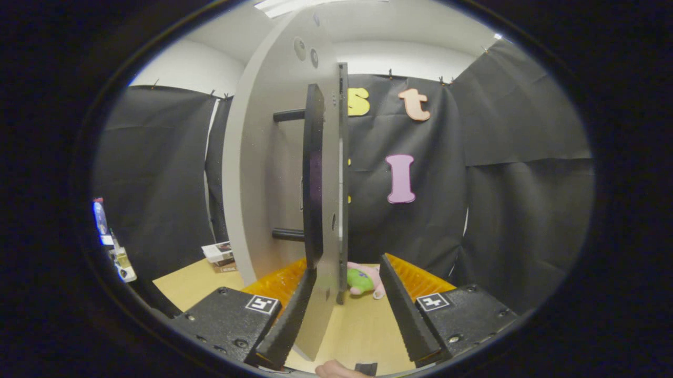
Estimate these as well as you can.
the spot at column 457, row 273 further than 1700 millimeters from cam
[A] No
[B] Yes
A
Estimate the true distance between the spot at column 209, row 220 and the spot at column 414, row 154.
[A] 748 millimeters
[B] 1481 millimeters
B
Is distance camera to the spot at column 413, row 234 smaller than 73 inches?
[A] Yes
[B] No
A
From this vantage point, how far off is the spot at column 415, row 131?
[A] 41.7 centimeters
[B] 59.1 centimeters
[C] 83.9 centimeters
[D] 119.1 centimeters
C
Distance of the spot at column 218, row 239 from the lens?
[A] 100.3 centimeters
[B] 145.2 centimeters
A
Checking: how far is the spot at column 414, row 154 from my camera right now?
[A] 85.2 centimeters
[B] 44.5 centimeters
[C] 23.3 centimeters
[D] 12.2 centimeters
A
